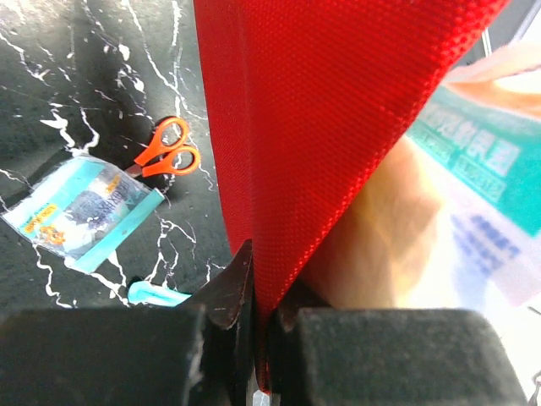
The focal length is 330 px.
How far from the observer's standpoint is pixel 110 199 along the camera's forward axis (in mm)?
226

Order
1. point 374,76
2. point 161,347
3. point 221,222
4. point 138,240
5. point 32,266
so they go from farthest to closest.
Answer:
point 221,222
point 138,240
point 32,266
point 374,76
point 161,347

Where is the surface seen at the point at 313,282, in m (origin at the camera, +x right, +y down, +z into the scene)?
(0.014, 0.022, 0.093)

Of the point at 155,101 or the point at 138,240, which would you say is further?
the point at 138,240

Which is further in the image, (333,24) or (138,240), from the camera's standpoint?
(138,240)

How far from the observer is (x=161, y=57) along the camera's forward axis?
0.742ft

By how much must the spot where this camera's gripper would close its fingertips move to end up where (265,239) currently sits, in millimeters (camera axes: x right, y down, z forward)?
(2, -10, -67)

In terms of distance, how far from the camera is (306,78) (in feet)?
0.232

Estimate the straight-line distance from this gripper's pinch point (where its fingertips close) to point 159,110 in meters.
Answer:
0.145

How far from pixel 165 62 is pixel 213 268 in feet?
0.616

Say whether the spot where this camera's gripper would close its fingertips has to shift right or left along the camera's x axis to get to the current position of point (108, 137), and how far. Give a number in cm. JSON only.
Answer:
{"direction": "left", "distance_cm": 10.4}

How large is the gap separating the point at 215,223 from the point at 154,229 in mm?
57

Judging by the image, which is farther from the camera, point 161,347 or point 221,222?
point 221,222

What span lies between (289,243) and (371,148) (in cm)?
2.8

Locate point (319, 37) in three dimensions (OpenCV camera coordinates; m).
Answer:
(0.011, -0.035, 0.068)

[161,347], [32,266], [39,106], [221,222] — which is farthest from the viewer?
[221,222]

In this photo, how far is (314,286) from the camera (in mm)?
92

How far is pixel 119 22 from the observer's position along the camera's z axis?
0.204m

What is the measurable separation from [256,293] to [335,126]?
4.8 cm

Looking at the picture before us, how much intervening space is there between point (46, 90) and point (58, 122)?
0.019 meters

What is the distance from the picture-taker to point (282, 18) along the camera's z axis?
73 mm

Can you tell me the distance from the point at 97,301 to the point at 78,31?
193mm

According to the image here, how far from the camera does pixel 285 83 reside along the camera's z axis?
7.4cm

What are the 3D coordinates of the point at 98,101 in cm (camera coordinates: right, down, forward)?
(-10.7, -6.7, 21.3)

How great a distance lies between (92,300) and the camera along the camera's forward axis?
0.259 m

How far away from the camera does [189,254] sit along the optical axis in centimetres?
30.0

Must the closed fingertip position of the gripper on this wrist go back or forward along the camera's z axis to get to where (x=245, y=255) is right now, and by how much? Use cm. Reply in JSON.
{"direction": "back", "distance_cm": 3.1}
